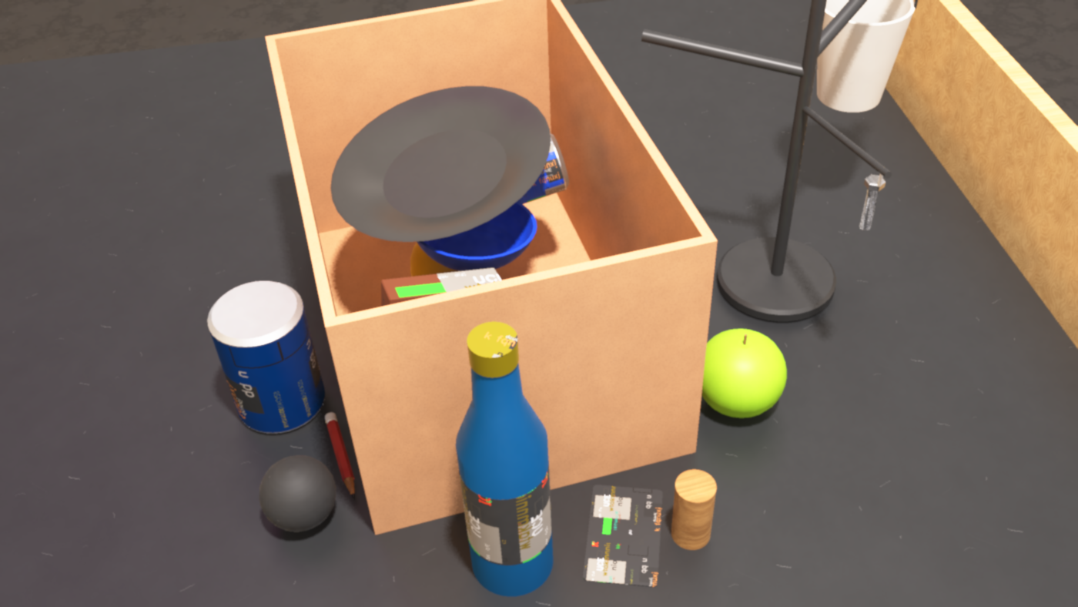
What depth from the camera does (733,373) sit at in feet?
2.74

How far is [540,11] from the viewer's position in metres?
0.98

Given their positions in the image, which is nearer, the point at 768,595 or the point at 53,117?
the point at 768,595

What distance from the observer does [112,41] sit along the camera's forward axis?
2.61m

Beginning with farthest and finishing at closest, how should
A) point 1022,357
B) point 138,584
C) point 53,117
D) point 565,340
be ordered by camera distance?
point 53,117, point 1022,357, point 138,584, point 565,340

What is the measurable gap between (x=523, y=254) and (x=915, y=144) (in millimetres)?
455

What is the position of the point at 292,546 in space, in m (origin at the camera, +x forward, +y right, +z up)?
(0.803, -0.185, -0.183)

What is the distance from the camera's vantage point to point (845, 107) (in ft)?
3.17

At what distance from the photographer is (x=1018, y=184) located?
3.497ft

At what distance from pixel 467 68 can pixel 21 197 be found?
1.699 feet

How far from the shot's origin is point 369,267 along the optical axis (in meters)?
1.03

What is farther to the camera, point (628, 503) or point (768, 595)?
point (628, 503)

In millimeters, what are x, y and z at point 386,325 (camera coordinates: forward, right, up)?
(671, -96, -14)

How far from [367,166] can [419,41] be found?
138 millimetres

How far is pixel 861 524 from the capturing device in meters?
0.80

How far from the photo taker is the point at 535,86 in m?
1.03

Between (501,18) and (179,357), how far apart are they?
42.1 cm
